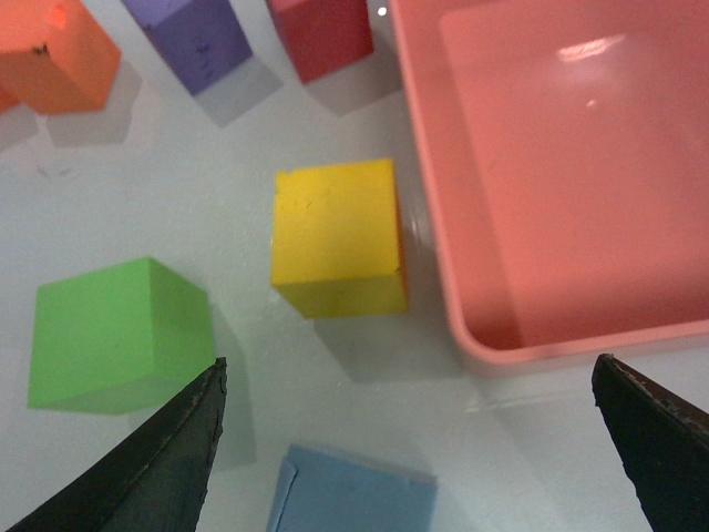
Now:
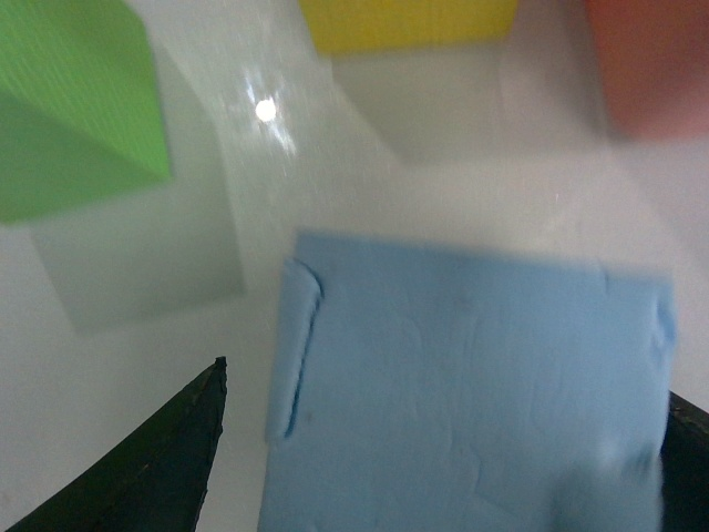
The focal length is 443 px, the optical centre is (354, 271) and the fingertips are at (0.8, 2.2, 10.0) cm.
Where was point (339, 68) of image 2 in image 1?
[318, 324]
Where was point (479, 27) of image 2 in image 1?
[392, 307]
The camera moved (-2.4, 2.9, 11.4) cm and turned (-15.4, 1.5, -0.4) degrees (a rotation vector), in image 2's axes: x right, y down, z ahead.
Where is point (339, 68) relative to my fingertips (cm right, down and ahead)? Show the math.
Match in image 1: (318, 324)
Lens distortion: small
With the camera's turn undone = (318, 324) rotated by (15.4, -1.5, 0.4) degrees = (306, 204)
Parallax in y = 204 - 68 = 136 px
Pixels from centre = 204 - 271 = -67 px
Depth = (focal length * move down - pixels from centre * move ahead) / parallax = (443 * 2.9 - (-67) * 11.4) / 136 = (1284.7 - (-763.8)) / 136 = 2048.5 / 136 = 15.1 cm
Right of the camera = (x - centre x) * depth / focal length = (339 - 354) * 15.1 / 443 = -0.5 cm
Down from the camera = (y - centre y) * depth / focal length = (68 - 271) * 15.1 / 443 = -6.9 cm
From the fingertips = (right, down, depth) - fingertips = (-0.5, -6.9, 15.1) - (0.8, 2.2, 10.0) = (-1.3, -9.1, 5.1) cm
Between the fingers? no
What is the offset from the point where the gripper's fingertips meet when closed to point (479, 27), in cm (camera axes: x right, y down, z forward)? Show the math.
Match in image 1: (392, 307)
Lens distortion: small
With the camera's turn undone = (392, 307) rotated by (15.4, -1.5, 0.4) degrees = (381, 187)
Parallax in y = 187 - 27 = 160 px
Pixels from centre = 187 - 271 = -84 px
Depth = (focal length * move down - pixels from centre * move ahead) / parallax = (443 * 2.9 - (-84) * 11.4) / 160 = (1284.7 - (-957.6)) / 160 = 2242.3 / 160 = 14.0 cm
Right of the camera = (x - centre x) * depth / focal length = (479 - 354) * 14.0 / 443 = 4.0 cm
Down from the camera = (y - centre y) * depth / focal length = (27 - 271) * 14.0 / 443 = -7.7 cm
From the fingertips = (right, down, depth) - fingertips = (4.0, -7.7, 14.0) - (0.8, 2.2, 10.0) = (3.2, -9.9, 4.0) cm
Between the fingers? no
